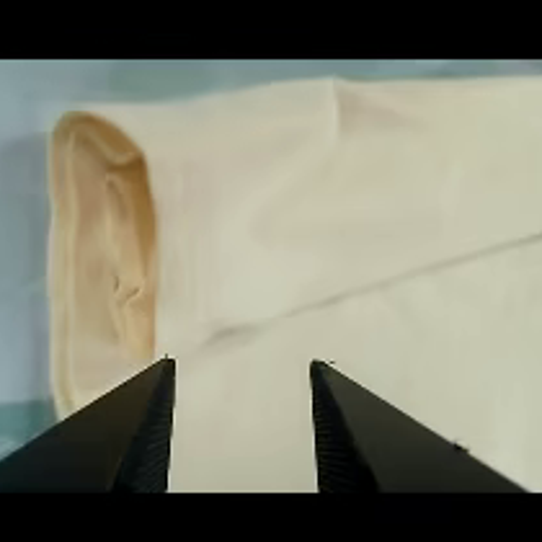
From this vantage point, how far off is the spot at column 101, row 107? The spot at column 101, row 107 appears at a camera distance of 214 millimetres.
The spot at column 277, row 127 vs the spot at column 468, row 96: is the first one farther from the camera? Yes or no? no
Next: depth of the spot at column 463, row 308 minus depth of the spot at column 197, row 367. From the camera, the spot at column 463, row 308 is more distant than the spot at column 197, row 367 by 99 millimetres.
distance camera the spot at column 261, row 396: From the lens, the spot at column 261, row 396 is about 295 millimetres away.
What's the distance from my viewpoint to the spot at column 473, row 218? As far as I can tell, the spot at column 473, row 218 is 351 millimetres from the camera.
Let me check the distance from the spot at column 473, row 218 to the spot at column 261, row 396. The 3D distance between the spot at column 473, row 218 and the spot at column 261, row 396 comes to 158 millimetres.
